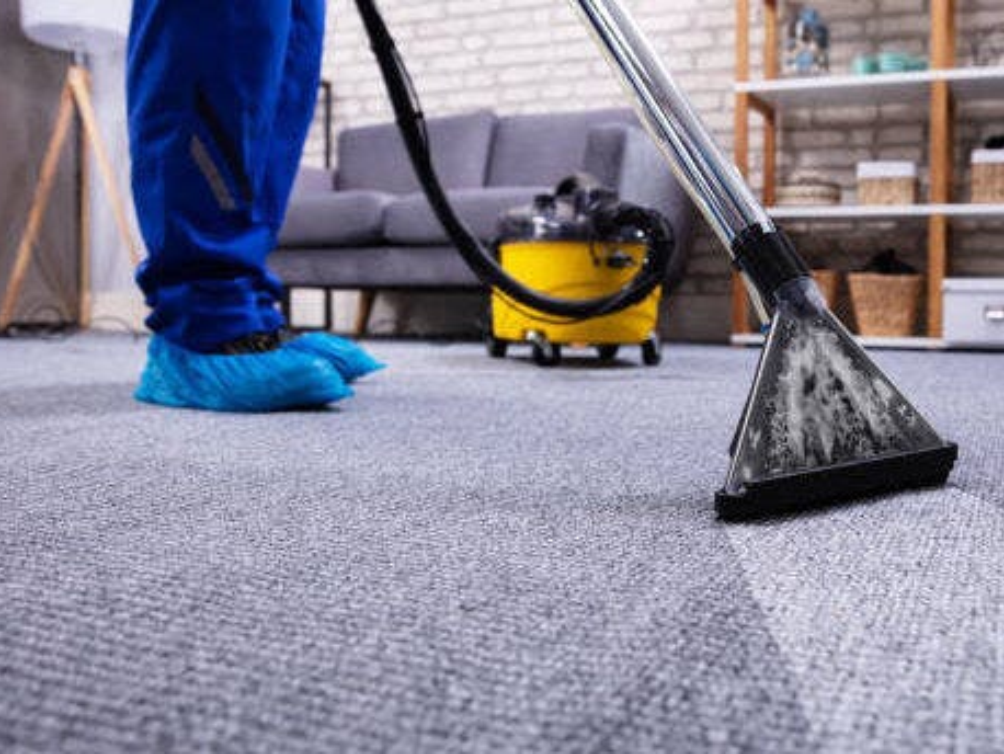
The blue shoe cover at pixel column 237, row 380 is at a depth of 201.0 cm.
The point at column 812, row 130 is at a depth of 416.3 cm.
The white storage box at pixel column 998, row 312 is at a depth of 351.3 cm.
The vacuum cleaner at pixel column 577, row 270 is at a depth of 285.9 cm.
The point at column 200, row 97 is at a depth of 197.7 cm.
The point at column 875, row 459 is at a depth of 155.6 cm.
